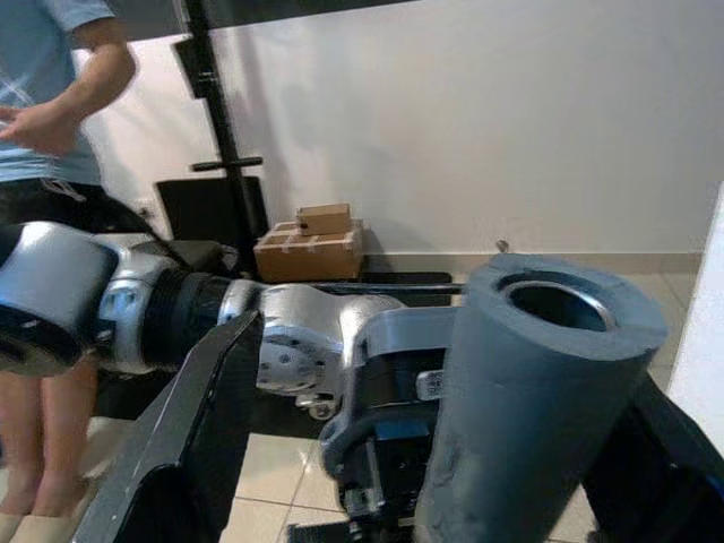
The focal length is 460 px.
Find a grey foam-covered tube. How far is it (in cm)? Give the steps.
Position in the image: (557, 339)
Edge pixels: (444, 390), (610, 431)
Size in the image = sqrt((610 - 444)^2 + (431 - 390)^2) = 171 px
Actual size ≈ 2.6 cm
Depth = focal length * actual size / size in the image = 460 * 2.6 / 171 = 7.0 cm
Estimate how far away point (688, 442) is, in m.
0.067
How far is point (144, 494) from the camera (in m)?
0.062
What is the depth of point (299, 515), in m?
0.968
